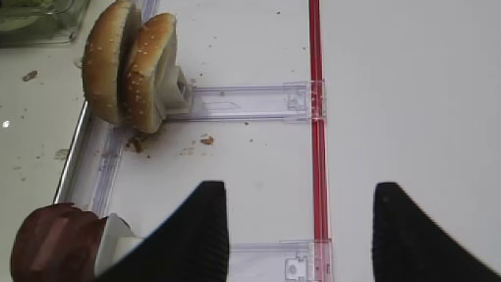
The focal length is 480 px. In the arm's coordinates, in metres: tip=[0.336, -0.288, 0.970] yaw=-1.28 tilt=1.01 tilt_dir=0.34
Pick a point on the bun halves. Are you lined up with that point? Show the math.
Bun halves: at (131, 69)
Going straight down, the gripper lands: below the picture
Offset right in the picture ≈ -0.121 m
Offset up in the picture ≈ 0.151 m
Picture right, in the arm's axes = (cos(yaw), sin(yaw)) = (cos(-1.28), sin(-1.28)) = (0.287, -0.958)
Picture up, in the arm's axes = (-sin(yaw), cos(yaw)) = (0.958, 0.287)
Move = offset right × picture right + offset up × picture up = -0.121 × (0.287, -0.958) + 0.151 × (0.958, 0.287) = (0.110, 0.159) m
New position = tip + move = (0.336, -0.288) + (0.110, 0.159) = (0.446, -0.129) m
Distance to move = √(0.110² + 0.159²) = 0.193 m
Lined up (within 0.02 m)? 0.193 ≥ 0.02, so no
